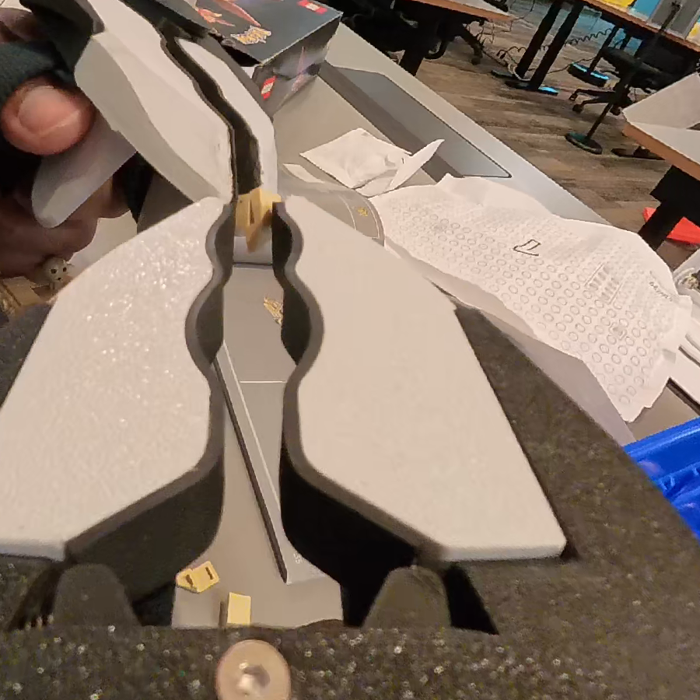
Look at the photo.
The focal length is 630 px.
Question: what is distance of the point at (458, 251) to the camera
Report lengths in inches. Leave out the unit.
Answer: 17.6

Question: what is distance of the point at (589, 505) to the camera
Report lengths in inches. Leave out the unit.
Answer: 3.0

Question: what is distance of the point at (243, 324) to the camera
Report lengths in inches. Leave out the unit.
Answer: 13.2

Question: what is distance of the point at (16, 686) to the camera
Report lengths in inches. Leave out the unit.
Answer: 2.0

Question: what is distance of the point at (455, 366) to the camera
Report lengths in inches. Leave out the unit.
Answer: 3.6

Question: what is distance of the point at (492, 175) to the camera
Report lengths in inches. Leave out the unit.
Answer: 26.3

